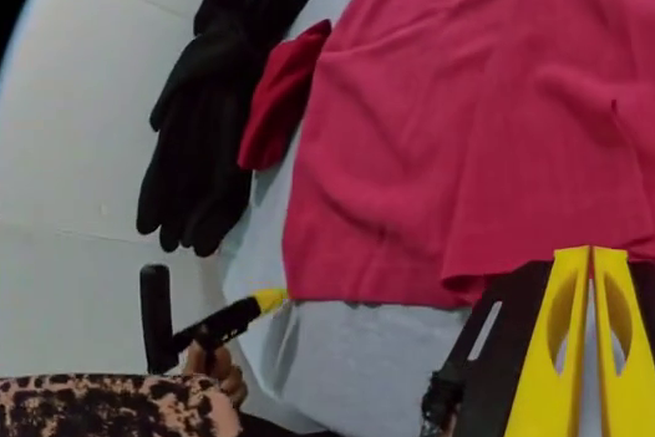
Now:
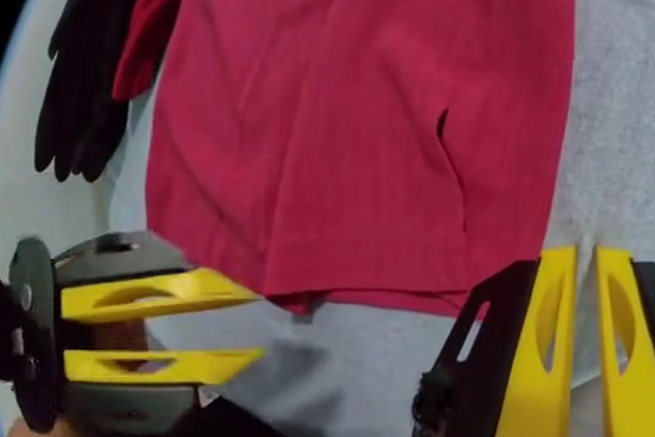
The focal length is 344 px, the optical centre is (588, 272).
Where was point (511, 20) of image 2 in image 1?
[643, 41]
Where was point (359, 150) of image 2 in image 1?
[538, 147]
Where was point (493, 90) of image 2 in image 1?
[645, 86]
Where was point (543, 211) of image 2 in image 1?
out of view
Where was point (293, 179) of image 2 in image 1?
[474, 179]
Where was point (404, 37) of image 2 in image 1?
[561, 66]
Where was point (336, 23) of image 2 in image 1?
[500, 63]
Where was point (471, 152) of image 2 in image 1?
[640, 128]
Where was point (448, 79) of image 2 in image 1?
[607, 85]
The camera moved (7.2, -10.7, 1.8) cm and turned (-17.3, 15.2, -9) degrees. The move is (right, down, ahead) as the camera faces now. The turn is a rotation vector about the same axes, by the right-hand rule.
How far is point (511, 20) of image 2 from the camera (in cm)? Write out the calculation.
Same point in image 1: (643, 41)
Lens distortion: too large to triangulate
Depth ≈ 18.0 cm
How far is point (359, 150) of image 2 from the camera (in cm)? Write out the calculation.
Same point in image 1: (538, 147)
Lens distortion: too large to triangulate
Depth ≈ 19.8 cm
